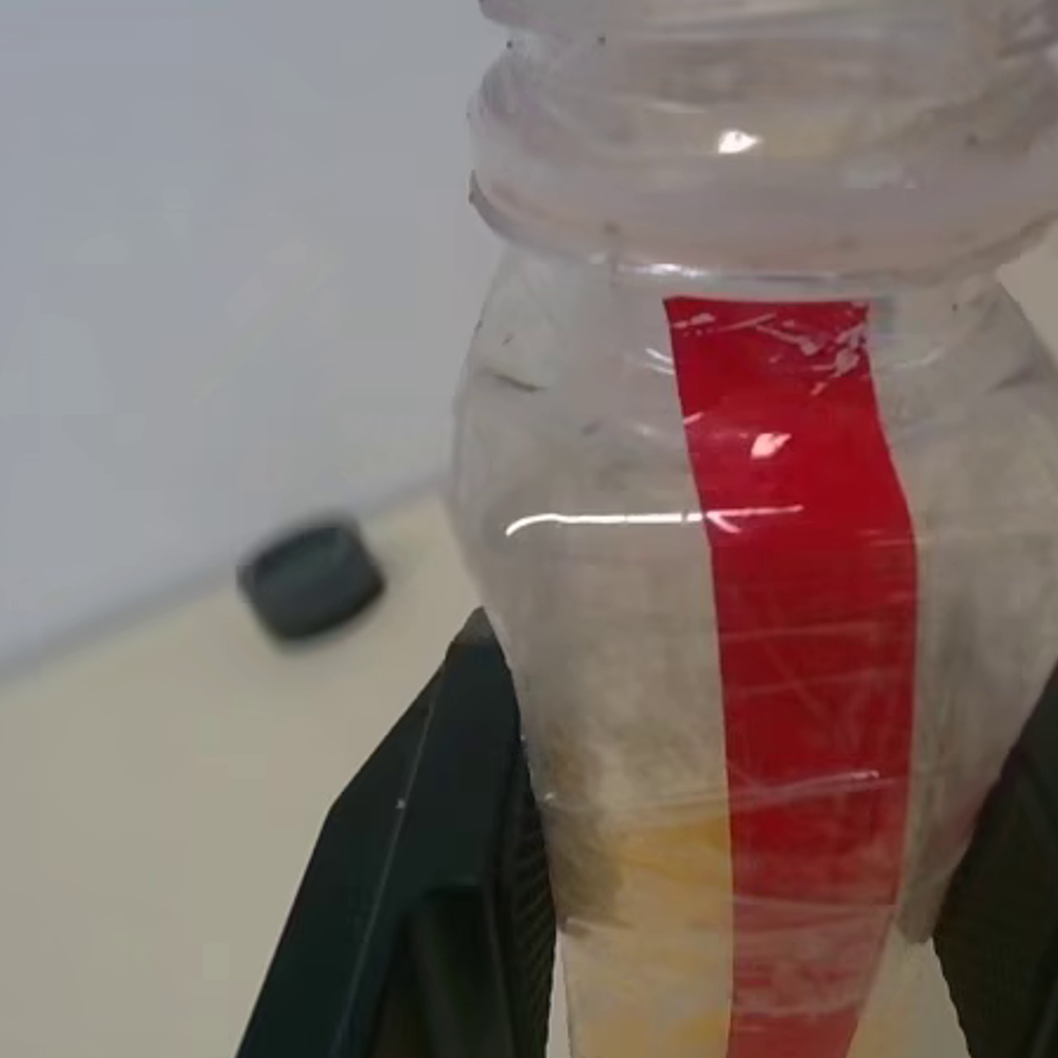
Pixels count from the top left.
(1) Looking at the dark cap near 316,580, how wide is it? [cm] Leave out the unit.
Solution: 5.8
